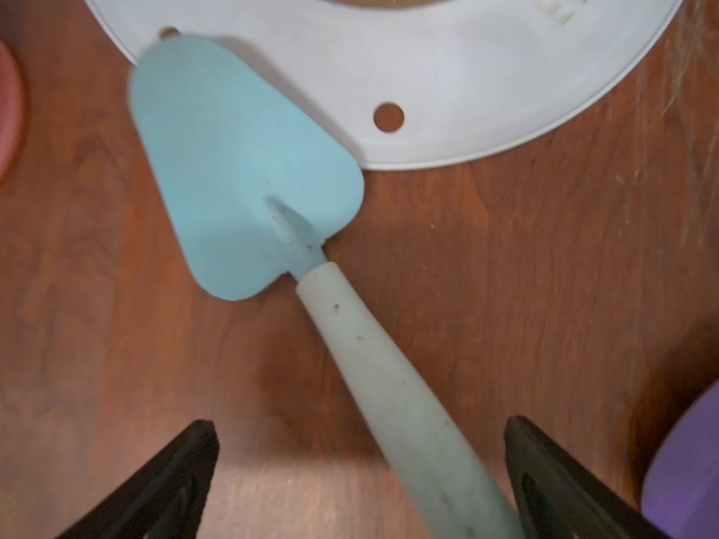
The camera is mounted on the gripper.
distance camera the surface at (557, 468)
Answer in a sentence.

It's 7.1 centimeters away.

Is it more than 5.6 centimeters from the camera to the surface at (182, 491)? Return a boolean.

true

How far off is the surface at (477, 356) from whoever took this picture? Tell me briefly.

Close to 11.9 centimeters.

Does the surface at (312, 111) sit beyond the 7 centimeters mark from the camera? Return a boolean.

true

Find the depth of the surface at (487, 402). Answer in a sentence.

Its depth is about 11.8 centimeters.

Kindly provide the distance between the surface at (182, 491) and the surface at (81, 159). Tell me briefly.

About 12.8 centimeters apart.

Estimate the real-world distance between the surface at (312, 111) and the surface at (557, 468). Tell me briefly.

Roughly 13.5 centimeters.

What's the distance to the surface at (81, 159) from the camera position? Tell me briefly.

About 12.6 centimeters.

